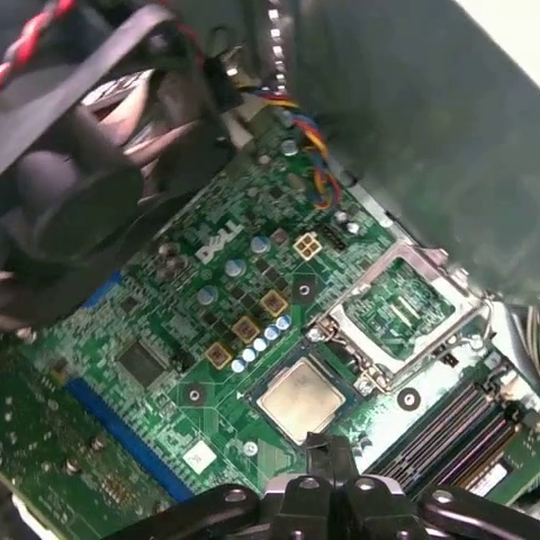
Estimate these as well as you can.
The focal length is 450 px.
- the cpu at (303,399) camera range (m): 0.215
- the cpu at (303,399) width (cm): 3.6
